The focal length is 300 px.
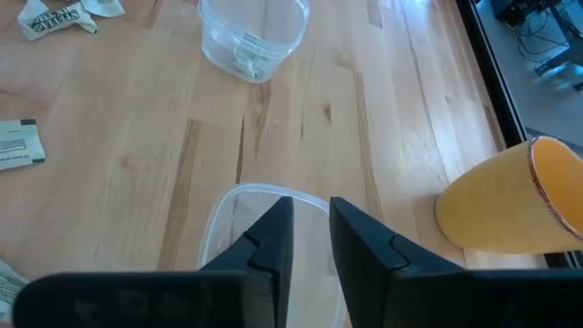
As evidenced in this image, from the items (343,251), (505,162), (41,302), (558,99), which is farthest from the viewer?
(558,99)

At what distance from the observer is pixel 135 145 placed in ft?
0.69

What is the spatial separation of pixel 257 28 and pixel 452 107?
0.27 metres

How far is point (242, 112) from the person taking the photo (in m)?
0.26

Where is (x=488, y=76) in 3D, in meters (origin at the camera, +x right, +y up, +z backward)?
(0.300, 0.130, -0.444)

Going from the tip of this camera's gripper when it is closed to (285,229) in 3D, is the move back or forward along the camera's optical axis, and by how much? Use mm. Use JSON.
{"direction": "back", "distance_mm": 31}

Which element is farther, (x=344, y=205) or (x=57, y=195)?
(x=57, y=195)

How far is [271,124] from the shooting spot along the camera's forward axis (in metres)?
0.26

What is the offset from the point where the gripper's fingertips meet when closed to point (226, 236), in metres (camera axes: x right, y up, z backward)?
(-0.055, -0.033, -0.099)

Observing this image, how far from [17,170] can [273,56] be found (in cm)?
18.2

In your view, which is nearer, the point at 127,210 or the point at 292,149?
the point at 127,210

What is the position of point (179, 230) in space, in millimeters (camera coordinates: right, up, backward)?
(-74, -46, -199)

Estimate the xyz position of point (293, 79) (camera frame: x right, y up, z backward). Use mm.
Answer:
(3, 83, -297)

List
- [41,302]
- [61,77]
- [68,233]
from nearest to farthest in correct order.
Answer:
[41,302], [68,233], [61,77]

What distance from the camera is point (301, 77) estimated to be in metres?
0.30

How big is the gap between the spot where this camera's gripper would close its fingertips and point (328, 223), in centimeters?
14.1

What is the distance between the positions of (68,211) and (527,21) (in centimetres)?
400.7

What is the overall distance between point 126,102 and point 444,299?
238 mm

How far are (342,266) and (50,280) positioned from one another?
0.08 meters

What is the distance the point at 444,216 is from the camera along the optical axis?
0.28 metres

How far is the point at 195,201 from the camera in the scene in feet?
0.69

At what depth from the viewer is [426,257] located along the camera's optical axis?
0.07m

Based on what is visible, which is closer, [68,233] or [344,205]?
[344,205]

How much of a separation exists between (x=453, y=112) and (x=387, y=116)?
11.6 cm

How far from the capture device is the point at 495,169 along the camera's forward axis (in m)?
0.24

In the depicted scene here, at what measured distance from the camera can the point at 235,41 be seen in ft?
0.75

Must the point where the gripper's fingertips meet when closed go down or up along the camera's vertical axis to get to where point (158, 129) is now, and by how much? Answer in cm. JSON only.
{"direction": "up", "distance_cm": 4.3}
